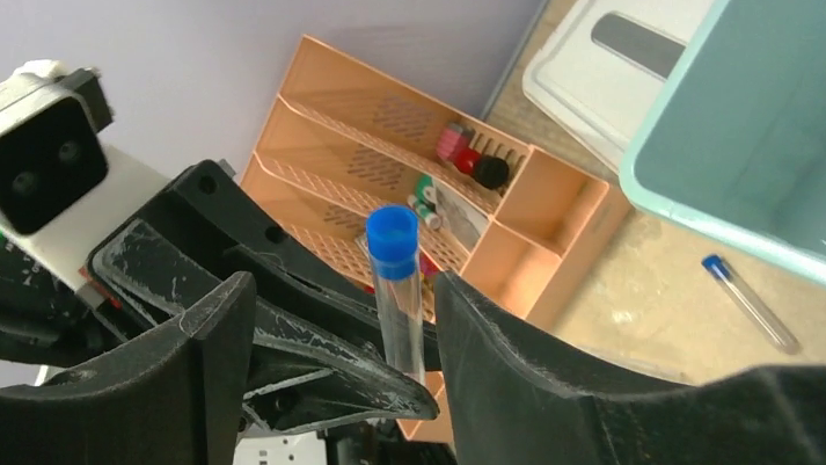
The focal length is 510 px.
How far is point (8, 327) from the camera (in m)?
0.23
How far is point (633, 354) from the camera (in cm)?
44.2
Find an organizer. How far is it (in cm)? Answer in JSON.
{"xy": [372, 167], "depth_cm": 73.0}
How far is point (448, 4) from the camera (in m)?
0.68
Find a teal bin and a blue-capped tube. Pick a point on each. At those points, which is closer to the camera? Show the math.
Teal bin: pixel (728, 160), depth ≈ 35.3 cm
Blue-capped tube: pixel (393, 224), depth ≈ 12.4 cm
Depths: 12.4 < 35.3
Answer: blue-capped tube
